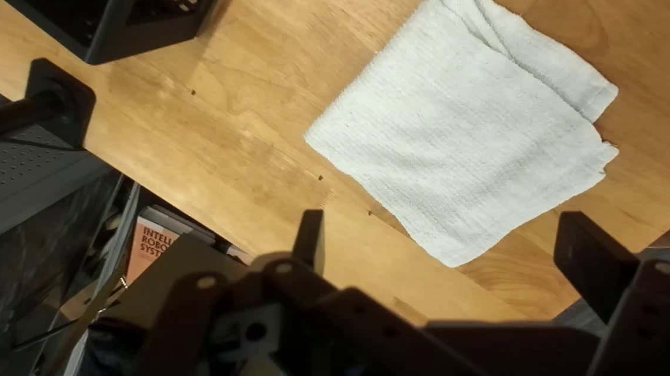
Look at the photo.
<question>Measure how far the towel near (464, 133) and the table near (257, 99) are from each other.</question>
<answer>8.2 in.</answer>
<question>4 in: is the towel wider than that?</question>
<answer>Yes.</answer>
